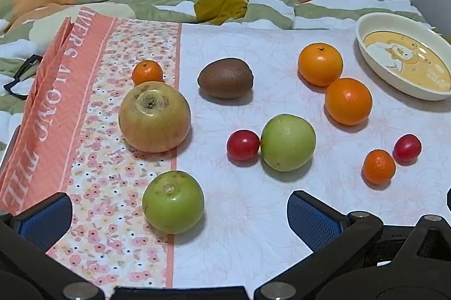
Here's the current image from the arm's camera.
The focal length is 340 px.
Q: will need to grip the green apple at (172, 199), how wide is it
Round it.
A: ~5 cm.
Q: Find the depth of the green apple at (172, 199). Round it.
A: ~26 cm.
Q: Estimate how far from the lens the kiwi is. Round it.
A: ~37 cm.
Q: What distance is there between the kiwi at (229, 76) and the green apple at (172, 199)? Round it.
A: ~17 cm.
